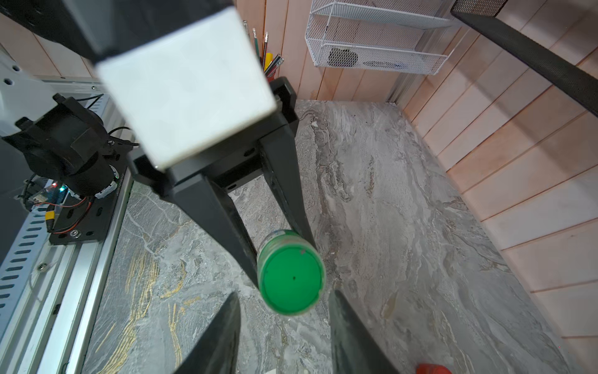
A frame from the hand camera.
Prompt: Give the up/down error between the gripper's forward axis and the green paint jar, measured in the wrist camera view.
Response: Approximately 0.4 inches up.

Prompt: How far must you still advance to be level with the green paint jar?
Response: Something like 0.3 inches.

